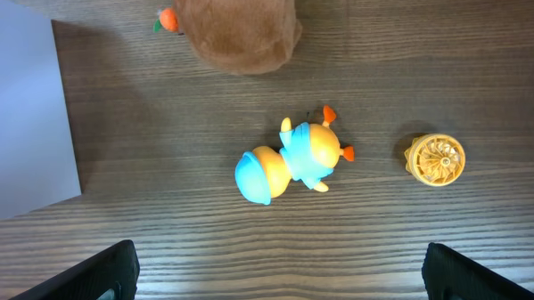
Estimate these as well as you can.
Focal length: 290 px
If I put my fingers on the left side of the brown plush toy at (x=238, y=24), from the camera's view, are they between the brown plush toy at (x=238, y=24) and the yellow toy at (x=434, y=155)?
no

If the brown plush toy at (x=238, y=24) slides left in the image, does the sideways gap between it and the yellow toy at (x=434, y=155) get smaller?
no

